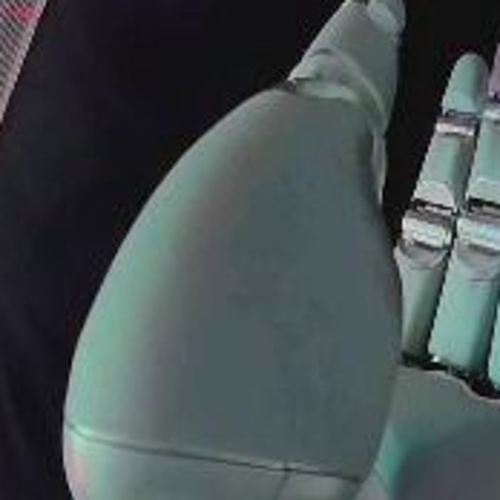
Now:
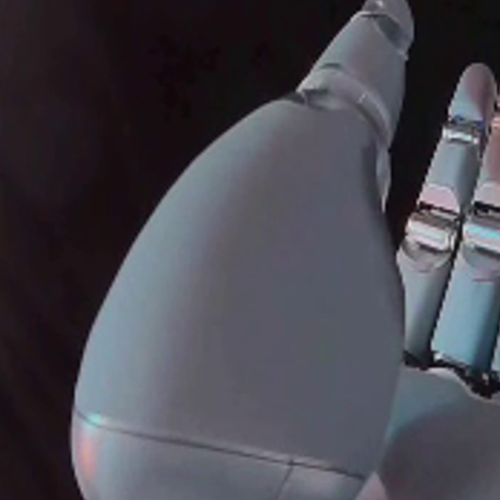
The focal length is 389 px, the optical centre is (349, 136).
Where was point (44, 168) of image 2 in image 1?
[83, 235]
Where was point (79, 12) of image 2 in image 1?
[105, 77]
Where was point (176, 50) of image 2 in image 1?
[207, 104]
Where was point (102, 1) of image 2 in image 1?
[127, 63]
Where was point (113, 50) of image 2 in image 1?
[143, 111]
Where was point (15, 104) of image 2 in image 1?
[49, 174]
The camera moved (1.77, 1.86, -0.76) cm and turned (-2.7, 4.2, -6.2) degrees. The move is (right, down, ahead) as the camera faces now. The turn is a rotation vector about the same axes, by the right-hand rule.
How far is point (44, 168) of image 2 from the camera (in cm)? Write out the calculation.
Same point in image 1: (83, 235)
Lens distortion: too large to triangulate
Depth ≈ 72.6 cm
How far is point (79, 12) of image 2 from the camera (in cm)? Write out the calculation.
Same point in image 1: (105, 77)
Lens distortion: too large to triangulate
Depth ≈ 80.1 cm
